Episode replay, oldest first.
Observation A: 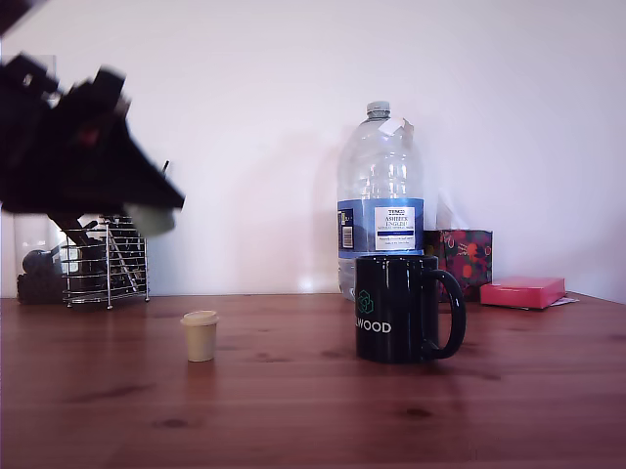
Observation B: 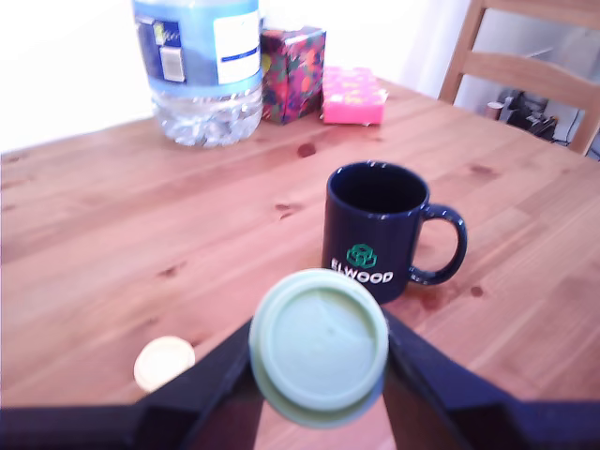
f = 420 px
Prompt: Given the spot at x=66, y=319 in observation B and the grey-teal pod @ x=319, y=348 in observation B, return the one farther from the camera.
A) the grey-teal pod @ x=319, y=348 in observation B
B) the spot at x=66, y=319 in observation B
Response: B

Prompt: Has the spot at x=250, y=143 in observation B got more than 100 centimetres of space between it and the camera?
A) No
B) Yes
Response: A

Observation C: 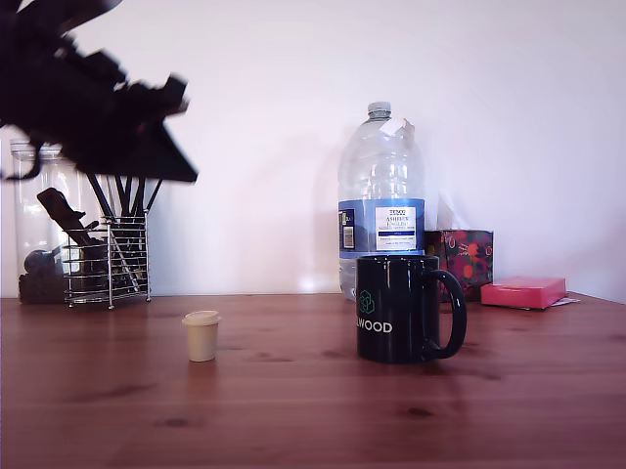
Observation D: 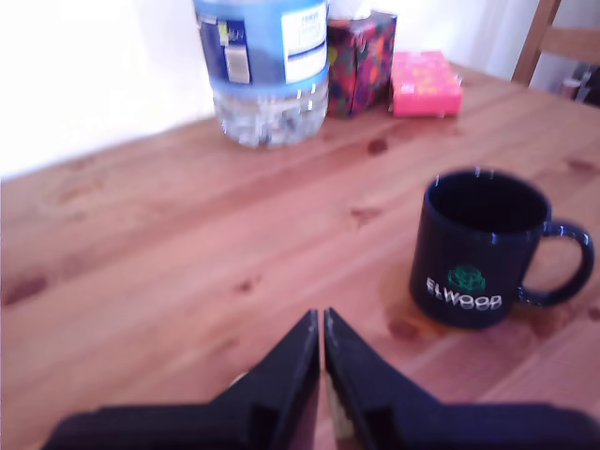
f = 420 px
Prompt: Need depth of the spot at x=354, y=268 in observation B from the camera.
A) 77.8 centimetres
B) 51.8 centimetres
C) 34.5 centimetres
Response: C

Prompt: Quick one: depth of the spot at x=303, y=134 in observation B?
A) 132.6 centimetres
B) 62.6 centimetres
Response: B

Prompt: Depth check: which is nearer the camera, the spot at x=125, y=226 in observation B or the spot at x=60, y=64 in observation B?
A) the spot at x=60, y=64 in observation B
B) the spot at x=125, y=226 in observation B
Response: B

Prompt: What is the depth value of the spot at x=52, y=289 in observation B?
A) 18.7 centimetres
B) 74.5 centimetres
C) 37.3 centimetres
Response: C

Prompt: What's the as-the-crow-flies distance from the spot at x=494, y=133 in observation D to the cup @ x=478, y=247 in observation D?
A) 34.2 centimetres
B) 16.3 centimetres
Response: A

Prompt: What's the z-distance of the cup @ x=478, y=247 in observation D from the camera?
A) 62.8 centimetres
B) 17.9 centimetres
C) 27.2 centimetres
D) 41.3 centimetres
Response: C

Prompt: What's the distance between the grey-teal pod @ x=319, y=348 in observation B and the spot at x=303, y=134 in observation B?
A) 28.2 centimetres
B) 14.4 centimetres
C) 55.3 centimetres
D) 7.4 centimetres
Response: C

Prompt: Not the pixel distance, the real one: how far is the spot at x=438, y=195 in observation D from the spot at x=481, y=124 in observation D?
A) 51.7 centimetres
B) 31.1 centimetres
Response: B

